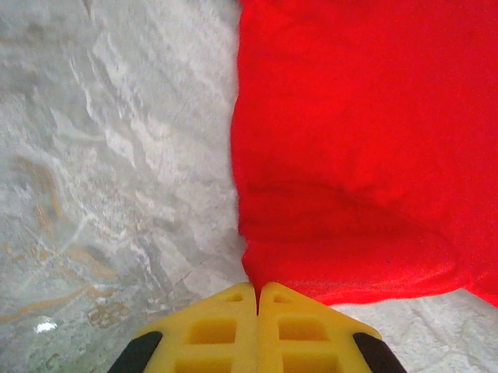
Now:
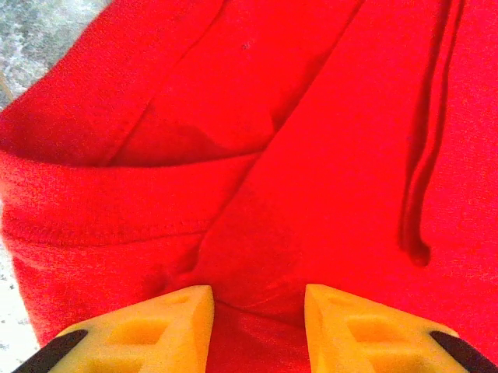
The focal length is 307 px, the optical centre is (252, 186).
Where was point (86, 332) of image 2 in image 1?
on the gripper
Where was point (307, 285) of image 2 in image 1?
on the gripper
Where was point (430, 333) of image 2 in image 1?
on the gripper
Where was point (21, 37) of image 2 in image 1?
out of view
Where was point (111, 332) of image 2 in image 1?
on the gripper
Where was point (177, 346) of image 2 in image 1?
on the gripper
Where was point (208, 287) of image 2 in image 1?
on the gripper
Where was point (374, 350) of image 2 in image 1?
on the gripper
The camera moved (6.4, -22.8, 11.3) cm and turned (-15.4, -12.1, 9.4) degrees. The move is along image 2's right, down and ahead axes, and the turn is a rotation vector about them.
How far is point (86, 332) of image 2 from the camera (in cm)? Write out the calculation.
In image 1: it moves with the camera, so can't triangulate
Depth by eye: about 6.3 cm
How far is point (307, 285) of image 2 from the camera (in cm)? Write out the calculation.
In image 1: it moves with the camera, so can't triangulate
Depth by eye: about 8.8 cm
